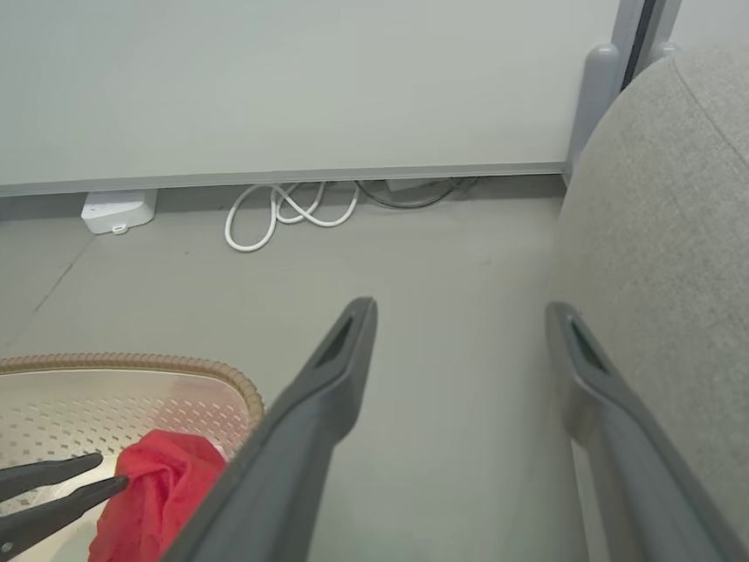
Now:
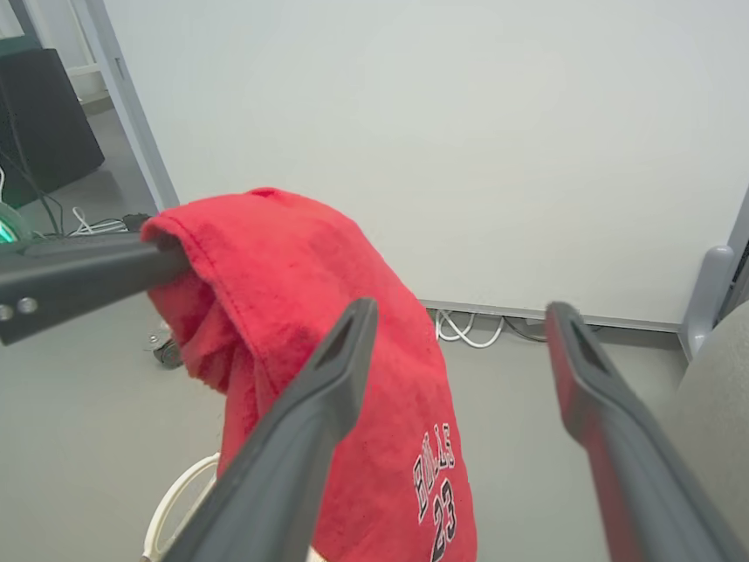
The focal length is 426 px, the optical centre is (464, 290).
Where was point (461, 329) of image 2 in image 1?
[304, 207]
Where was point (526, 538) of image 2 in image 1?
[395, 441]
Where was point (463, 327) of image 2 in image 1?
[308, 204]
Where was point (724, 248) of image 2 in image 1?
[608, 48]
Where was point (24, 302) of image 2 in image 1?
moved
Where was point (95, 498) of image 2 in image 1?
out of view
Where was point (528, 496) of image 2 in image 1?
[396, 391]
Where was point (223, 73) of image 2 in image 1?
out of view
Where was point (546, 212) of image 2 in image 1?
[369, 13]
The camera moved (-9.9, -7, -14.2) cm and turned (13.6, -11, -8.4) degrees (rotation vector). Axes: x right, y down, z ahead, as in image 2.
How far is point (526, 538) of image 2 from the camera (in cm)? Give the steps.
Same point in image 1: (395, 441)
Lens distortion: small
Corrected for the turn = (395, 441) rotated by (-13.6, 11, 8.4) degrees = (443, 556)
Parallax in x = 443 - 526 = -83 px
Pixels from centre = 443 - 464 = -21 px
Depth = (focal length * move right - pixels from centre * move ahead) / parallax = (426 * (-9.9) - (-21) * (-14.2)) / (-83) = (-4217.4 - 298.2) / (-83) = -4515.6 / (-83) = 54.4 cm
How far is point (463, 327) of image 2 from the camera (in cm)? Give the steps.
Same point in image 1: (308, 204)
Lens distortion: small
Corrected for the turn = (308, 204) rotated by (-13.6, 11, 8.4) degrees = (404, 293)
Parallax in x = 404 - 463 = -59 px
Pixels from centre = 404 - 464 = -60 px
Depth = (focal length * move right - pixels from centre * move ahead) / parallax = (426 * (-9.9) - (-60) * (-14.2)) / (-59) = (-4217.4 - 852) / (-59) = -5069.4 / (-59) = 85.9 cm
